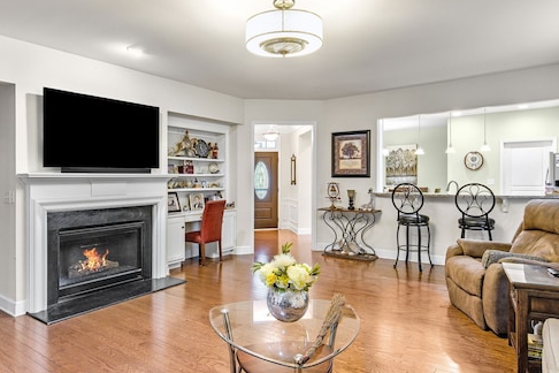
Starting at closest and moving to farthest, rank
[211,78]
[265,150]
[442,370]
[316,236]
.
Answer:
[442,370]
[211,78]
[316,236]
[265,150]

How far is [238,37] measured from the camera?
3571 millimetres

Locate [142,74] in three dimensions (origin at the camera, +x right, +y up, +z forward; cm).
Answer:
(-173, 141, 466)

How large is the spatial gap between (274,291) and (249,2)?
2.13 metres

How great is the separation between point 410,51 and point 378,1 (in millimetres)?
1324

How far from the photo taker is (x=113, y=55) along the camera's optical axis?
402cm

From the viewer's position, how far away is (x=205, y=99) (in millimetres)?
5617

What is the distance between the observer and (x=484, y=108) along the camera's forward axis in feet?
17.2

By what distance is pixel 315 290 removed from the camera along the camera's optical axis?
4.29 m

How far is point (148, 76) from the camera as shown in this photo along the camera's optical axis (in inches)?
187

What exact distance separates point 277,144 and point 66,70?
6548 mm

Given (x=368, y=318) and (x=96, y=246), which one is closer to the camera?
(x=368, y=318)

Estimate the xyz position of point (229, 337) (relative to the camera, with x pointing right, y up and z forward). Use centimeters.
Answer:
(-28, -83, 205)

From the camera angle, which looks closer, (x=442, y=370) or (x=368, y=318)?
(x=442, y=370)

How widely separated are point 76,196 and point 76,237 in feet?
1.55

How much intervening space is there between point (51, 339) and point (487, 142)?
7788 millimetres

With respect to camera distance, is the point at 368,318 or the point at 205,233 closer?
the point at 368,318

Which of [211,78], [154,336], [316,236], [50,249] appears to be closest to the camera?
[154,336]

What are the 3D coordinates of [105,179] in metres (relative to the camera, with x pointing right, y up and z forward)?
(-1.92, 0.08, 4.07)

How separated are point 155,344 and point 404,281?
3.10 metres

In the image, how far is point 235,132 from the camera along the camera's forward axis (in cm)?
636

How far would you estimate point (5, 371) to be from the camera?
2.43 metres

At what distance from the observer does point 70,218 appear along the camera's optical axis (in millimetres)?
3825
